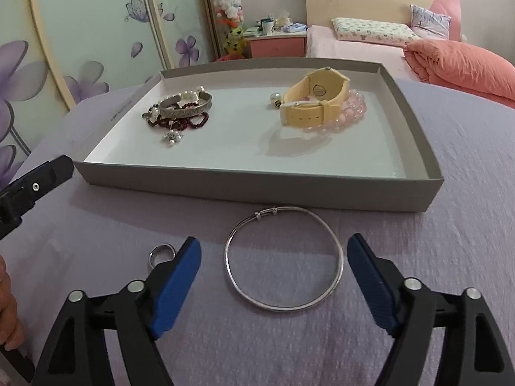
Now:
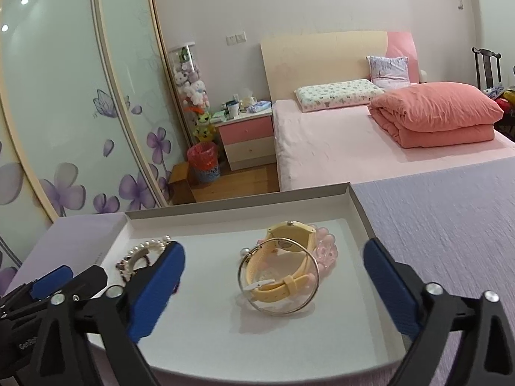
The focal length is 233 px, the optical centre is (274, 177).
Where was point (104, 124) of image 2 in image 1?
[135, 28]
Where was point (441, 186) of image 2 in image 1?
[463, 102]
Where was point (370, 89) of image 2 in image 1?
[408, 34]
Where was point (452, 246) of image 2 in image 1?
[469, 141]
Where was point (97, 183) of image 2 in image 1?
[121, 80]
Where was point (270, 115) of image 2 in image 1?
[304, 37]
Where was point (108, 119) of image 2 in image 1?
[139, 23]
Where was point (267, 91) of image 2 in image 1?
[304, 15]
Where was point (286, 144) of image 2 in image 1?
hidden
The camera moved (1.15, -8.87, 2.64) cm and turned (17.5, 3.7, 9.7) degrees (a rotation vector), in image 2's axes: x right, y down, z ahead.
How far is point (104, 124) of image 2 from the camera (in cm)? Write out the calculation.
Match in image 1: (135, 28)
Lens distortion: too large to triangulate
Estimated depth ~ 104.5 cm
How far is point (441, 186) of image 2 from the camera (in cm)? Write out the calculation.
Match in image 1: (463, 102)
Lens distortion: too large to triangulate
Estimated depth ~ 27.1 cm
